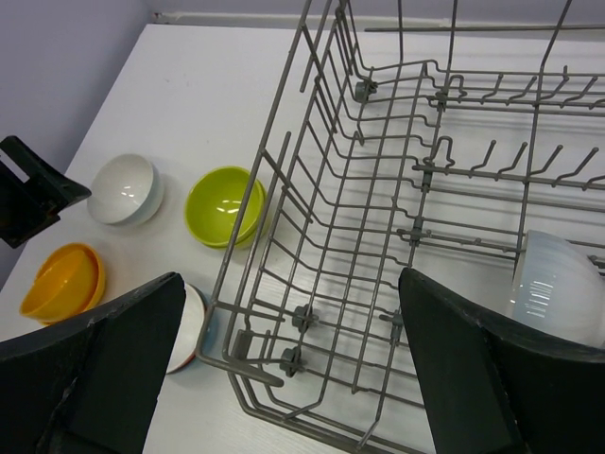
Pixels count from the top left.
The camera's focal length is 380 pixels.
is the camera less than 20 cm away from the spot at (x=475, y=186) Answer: no
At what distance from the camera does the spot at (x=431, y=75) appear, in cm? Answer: It's about 53.2 cm away.
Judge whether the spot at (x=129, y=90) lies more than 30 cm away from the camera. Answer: yes
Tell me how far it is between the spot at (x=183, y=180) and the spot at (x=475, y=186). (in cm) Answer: It comes to 43.0 cm.
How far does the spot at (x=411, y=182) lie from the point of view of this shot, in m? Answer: Looks like 0.469 m.
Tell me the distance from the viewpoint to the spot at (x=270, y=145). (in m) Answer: The camera is 0.575 m from the spot at (x=270, y=145).
